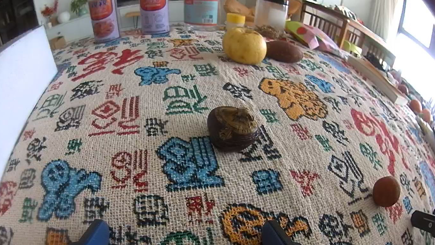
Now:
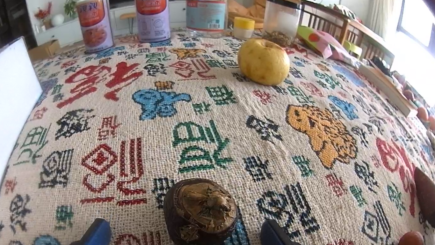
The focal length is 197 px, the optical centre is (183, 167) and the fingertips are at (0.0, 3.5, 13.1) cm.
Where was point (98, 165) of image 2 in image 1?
[105, 113]
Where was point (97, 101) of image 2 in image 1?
[106, 75]
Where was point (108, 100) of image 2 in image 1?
[115, 74]
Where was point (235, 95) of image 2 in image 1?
[217, 69]
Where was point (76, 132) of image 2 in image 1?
[88, 94]
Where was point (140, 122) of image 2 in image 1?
[139, 87]
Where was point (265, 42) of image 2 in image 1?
[245, 29]
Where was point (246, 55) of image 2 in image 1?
[228, 39]
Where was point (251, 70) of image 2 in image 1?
[232, 52]
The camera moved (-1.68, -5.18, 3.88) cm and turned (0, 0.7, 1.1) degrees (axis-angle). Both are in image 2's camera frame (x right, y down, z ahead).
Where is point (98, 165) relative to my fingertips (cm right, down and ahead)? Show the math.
Match in image 1: (105, 113)
Lens distortion: too large to triangulate
Estimated depth ≈ 14.4 cm
Right of the camera ≈ -6.6 cm
Down from the camera ≈ -0.2 cm
From the fingertips = (right, down, depth) − fingertips = (-6.6, -0.2, 14.4) − (0.0, 3.5, 13.1) = (-6.6, -3.7, 1.3) cm
If I closed now, would that point be between the fingertips? no
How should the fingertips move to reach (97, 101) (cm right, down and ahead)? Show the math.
Match in image 1: (106, 75)
Lens distortion: too large to triangulate
Estimated depth ≈ 19.8 cm
Right of the camera ≈ -9.7 cm
Down from the camera ≈ -7.5 cm
From the fingertips = (right, down, depth) − fingertips = (-9.7, -7.5, 19.8) − (0.0, 3.5, 13.1) = (-9.7, -11.0, 6.7) cm
If I closed now, would that point be between the fingertips? no
